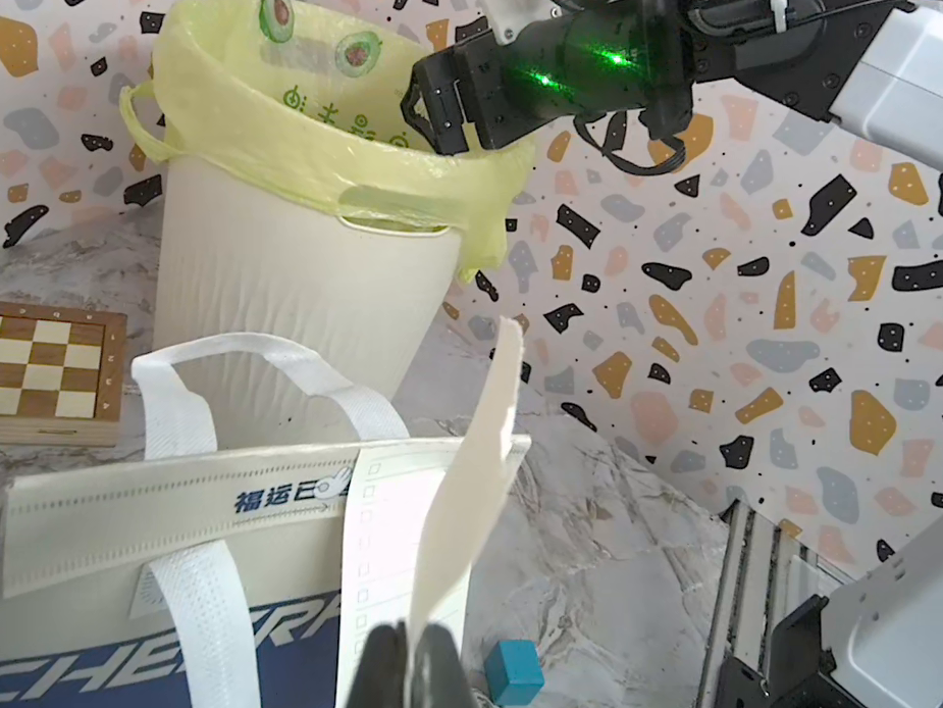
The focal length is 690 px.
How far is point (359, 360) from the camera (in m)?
0.515
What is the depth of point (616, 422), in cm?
79.5
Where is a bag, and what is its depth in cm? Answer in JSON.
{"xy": [248, 115], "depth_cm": 40.7}
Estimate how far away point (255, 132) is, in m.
0.410
